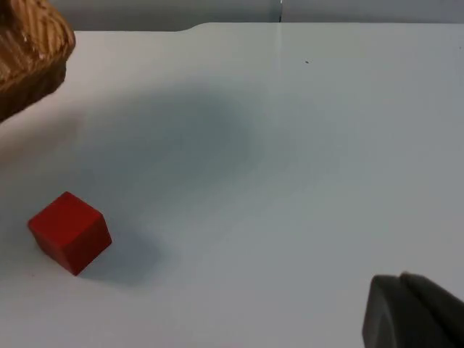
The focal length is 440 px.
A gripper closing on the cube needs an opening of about 7 centimetres.
